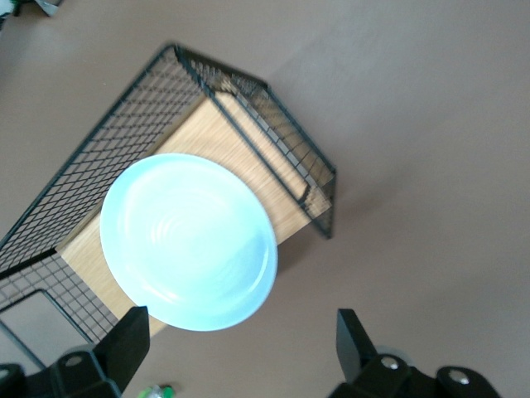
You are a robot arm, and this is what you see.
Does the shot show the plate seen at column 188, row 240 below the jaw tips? No.
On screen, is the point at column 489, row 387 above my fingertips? No.
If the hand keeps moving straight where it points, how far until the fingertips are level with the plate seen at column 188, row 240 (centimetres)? 15.1 centimetres.
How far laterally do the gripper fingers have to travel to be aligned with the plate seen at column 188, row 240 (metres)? Left: 0.065 metres.
